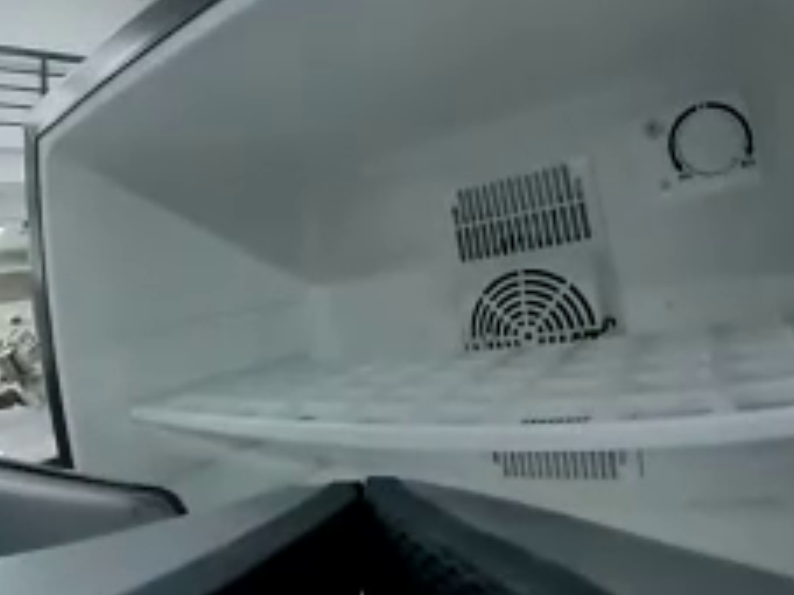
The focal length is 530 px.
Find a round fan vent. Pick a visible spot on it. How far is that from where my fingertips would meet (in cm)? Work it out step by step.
Where the fingertips would meet: pixel (329, 474), depth ~ 10.7 cm
Round fan vent: pixel (522, 309), depth ~ 32.3 cm
Forward = object depth - fingertip depth = 32.3 - 10.7 = 21.6 cm
Right of the fingertips ~ 10.8 cm
Down from the fingertips ~ 0.0 cm
Distance = sqrt(forward**2 + right**2 + down**2) = sqrt(21.6**2 + 10.8**2 + 0.0**2) = 24.1 cm
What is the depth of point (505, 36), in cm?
21.6
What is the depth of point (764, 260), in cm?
24.4
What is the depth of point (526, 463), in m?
0.323
